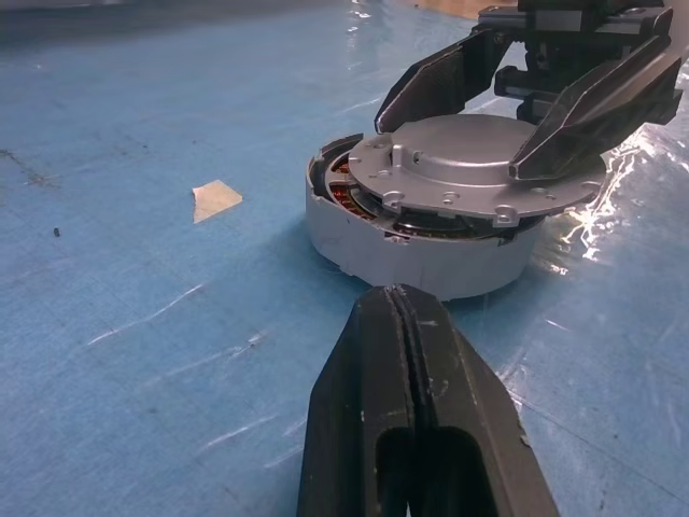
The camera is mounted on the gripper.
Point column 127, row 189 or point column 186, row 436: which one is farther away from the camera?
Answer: Point column 127, row 189.
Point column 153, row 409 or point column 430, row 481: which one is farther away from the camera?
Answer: Point column 153, row 409.
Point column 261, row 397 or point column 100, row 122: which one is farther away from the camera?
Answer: Point column 100, row 122.
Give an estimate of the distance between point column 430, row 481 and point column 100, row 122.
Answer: 292 millimeters.
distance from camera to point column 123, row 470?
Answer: 110 millimeters.
